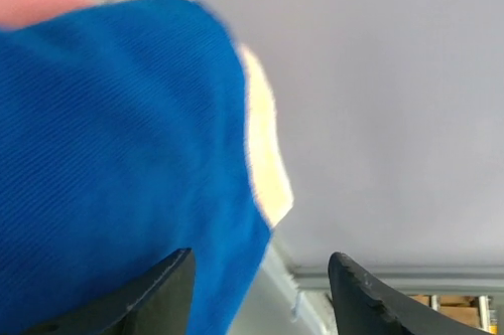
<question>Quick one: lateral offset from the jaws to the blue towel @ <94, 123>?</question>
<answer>Estimate: 5.0 cm to the left.</answer>
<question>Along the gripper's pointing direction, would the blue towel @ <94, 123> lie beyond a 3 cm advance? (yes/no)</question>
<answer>No</answer>
